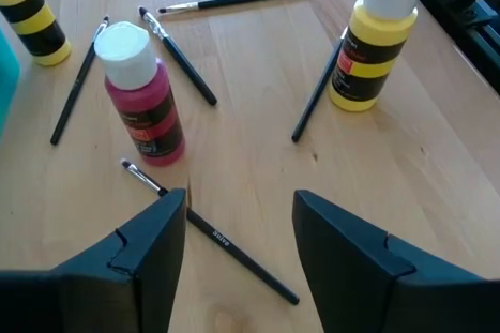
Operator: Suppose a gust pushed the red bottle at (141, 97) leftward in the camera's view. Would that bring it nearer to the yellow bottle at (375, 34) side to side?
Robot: No
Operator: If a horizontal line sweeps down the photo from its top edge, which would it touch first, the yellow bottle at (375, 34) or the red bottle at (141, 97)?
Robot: The yellow bottle
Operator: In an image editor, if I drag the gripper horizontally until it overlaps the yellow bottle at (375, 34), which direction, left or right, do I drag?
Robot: Right
